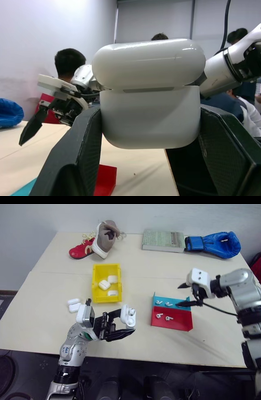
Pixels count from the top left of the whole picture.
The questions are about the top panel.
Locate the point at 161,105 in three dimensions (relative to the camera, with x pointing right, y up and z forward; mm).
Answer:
(15, -4, 86)

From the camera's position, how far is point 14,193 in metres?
0.28

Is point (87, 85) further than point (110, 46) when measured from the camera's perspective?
Yes

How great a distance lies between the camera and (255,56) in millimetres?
279

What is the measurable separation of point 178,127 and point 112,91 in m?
0.04

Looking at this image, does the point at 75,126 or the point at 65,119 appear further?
the point at 65,119

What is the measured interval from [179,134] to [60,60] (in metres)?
1.02

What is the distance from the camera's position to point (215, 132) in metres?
0.08

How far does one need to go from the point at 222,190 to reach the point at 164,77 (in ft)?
0.17

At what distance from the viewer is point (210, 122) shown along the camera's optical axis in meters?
0.08

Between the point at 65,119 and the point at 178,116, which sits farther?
the point at 65,119

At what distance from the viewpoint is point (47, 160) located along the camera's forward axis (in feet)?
0.20

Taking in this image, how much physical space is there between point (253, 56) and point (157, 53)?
280mm

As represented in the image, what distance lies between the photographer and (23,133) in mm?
321

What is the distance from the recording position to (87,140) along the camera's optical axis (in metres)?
0.07

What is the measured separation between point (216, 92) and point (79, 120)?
325 mm

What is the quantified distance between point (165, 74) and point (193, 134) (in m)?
0.03

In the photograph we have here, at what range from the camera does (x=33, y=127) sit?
0.33 metres

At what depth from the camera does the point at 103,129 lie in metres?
0.09

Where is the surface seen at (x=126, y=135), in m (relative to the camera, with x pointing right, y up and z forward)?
(-0.002, -0.019, 0.088)

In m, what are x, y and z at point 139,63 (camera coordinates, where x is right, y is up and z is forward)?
(0.004, 0.015, 0.077)
